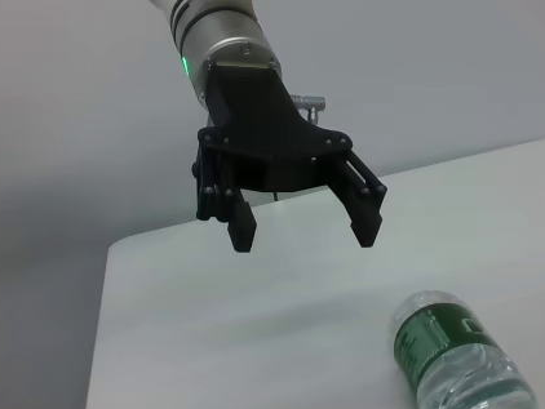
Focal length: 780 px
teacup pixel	no teacup in this image
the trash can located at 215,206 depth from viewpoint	no trash can visible
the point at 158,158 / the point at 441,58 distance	13.4 in
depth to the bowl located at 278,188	not in frame
